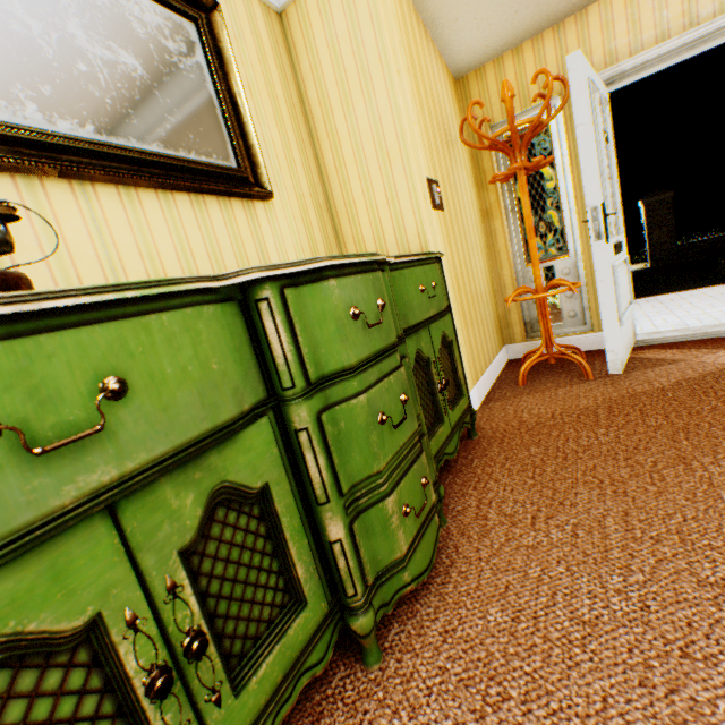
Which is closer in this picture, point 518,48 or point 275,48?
point 275,48

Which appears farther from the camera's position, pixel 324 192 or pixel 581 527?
pixel 324 192

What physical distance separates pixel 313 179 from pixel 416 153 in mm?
718

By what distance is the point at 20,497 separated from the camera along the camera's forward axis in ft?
1.65

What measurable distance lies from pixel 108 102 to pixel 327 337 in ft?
4.56

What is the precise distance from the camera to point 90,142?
134cm

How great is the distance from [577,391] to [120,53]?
10.5 feet

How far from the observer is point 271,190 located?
2062 mm

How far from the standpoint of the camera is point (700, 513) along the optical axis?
133 cm

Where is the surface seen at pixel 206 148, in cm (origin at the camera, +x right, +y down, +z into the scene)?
(-77, -106, 179)

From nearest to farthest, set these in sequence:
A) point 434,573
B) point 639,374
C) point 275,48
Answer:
point 434,573, point 275,48, point 639,374

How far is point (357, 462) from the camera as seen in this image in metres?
1.06

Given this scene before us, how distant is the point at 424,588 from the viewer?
1316 millimetres

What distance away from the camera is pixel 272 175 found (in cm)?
219

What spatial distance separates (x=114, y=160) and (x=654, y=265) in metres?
16.0

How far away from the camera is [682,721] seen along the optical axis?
800 mm

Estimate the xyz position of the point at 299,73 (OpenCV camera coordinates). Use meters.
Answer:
(-0.43, -1.97, 2.47)

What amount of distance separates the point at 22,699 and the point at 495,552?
1.35 m

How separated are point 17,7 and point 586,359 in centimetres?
400

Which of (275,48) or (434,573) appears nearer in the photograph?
(434,573)

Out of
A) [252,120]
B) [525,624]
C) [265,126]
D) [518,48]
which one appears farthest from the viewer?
[518,48]

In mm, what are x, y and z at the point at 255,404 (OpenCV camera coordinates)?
(-261, 104, 885)

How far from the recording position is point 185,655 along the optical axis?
68 cm
